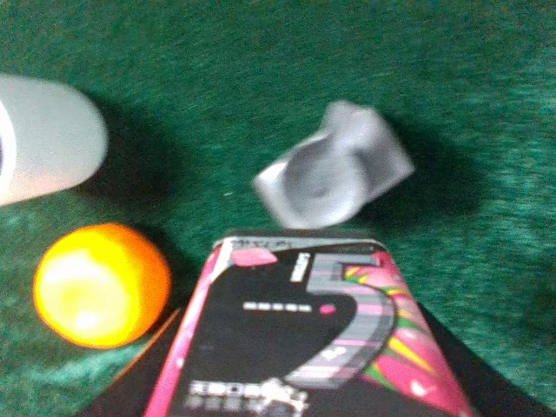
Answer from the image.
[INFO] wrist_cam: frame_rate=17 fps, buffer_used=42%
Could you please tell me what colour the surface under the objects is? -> Dark green
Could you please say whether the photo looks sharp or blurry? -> Rather blurry
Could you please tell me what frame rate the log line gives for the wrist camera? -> The log line gives a frame rate of 17 fps.
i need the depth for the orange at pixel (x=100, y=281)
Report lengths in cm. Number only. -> 30.2
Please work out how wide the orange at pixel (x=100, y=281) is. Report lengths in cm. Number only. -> 7.7
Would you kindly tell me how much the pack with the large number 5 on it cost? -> Can't tell from the photo
